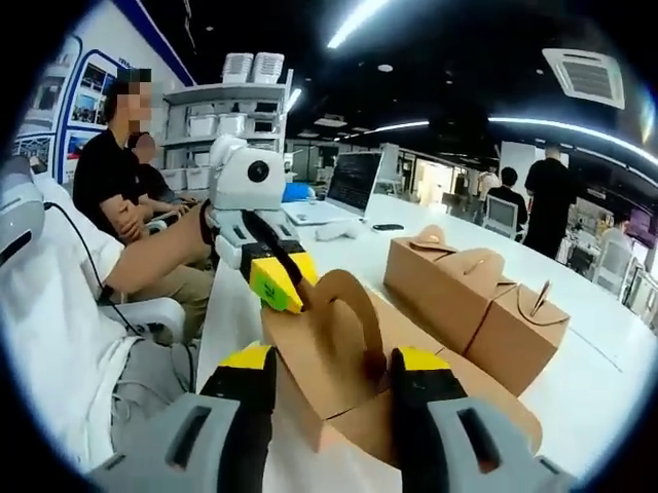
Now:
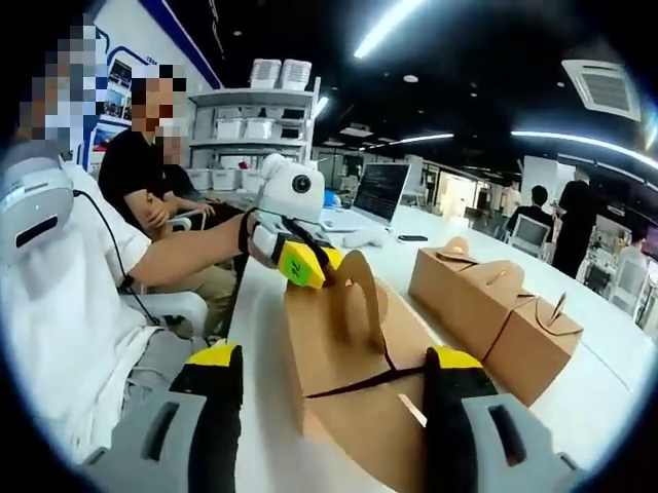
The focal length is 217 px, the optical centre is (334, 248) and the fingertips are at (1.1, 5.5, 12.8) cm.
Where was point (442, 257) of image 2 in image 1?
[416, 247]
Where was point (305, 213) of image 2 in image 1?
[265, 201]
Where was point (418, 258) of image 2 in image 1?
[392, 248]
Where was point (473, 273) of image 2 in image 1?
[450, 263]
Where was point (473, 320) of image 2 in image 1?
[452, 311]
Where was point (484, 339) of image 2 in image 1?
[465, 330]
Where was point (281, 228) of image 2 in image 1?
[243, 236]
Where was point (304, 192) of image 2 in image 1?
[262, 180]
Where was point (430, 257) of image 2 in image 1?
[403, 247]
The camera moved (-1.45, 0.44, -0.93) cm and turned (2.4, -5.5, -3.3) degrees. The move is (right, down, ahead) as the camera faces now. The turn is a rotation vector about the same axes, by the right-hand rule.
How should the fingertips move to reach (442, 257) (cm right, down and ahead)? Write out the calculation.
Match in image 1: (416, 247)
Lens distortion: small
Without the rotation = (416, 247) rotated by (-2.4, 5.5, 3.3) degrees = (441, 262)
Parallax in y = 262 - 257 = 5 px, too small to triangulate
Depth by eye ≈ 29.3 cm
Right of the camera ≈ 16.1 cm
Down from the camera ≈ 1.4 cm
From the fingertips = (right, down, depth) - fingertips = (16.1, 1.4, 29.3) - (1.1, 5.5, 12.8) = (15.0, -4.1, 16.5) cm
Between the fingers? no
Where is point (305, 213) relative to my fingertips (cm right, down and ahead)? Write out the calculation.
Match in image 1: (265, 201)
Lens distortion: too large to triangulate
Depth by eye ≈ 25.5 cm
Right of the camera = (x - centre x) * depth / focal length = (305 - 334) * 25.5 / 217 = -3.4 cm
Down from the camera = (y - centre y) * depth / focal length = (213 - 248) * 25.5 / 217 = -4.1 cm
From the fingertips = (right, down, depth) - fingertips = (-3.4, -4.1, 25.5) - (1.1, 5.5, 12.8) = (-4.5, -9.6, 12.7) cm
Between the fingers? no
